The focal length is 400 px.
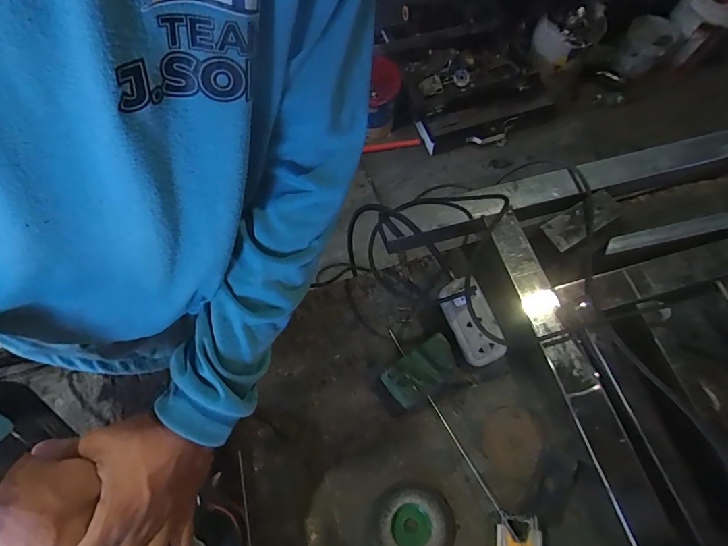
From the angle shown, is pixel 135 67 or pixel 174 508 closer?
pixel 135 67

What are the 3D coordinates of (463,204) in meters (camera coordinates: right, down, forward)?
(0.149, -0.102, 0.599)

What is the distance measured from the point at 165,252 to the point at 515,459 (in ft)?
1.58

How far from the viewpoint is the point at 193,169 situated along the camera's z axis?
0.24 m

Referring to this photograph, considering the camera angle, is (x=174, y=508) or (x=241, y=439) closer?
(x=174, y=508)

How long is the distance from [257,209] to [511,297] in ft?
1.27

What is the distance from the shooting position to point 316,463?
0.51 metres

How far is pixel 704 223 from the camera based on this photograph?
555mm

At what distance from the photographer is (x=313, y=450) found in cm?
51.9

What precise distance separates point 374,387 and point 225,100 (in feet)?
1.41

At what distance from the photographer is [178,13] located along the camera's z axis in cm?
17.6

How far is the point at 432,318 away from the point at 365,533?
0.28 metres

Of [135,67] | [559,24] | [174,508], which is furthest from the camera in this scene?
[559,24]

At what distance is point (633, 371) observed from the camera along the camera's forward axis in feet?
1.55

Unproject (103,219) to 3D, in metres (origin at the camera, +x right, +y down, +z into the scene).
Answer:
(-0.152, -0.032, 0.238)

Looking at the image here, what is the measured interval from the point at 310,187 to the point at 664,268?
517 millimetres

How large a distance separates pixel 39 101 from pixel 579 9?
7.020 ft

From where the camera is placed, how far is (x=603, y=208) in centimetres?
59.9

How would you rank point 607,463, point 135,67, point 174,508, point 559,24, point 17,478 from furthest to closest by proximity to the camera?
point 559,24, point 607,463, point 174,508, point 17,478, point 135,67

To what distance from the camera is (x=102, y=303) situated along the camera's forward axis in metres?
0.31

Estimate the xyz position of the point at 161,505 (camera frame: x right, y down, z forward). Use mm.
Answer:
(-162, 186, 326)

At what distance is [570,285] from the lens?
21.41 inches

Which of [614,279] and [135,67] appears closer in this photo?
[135,67]
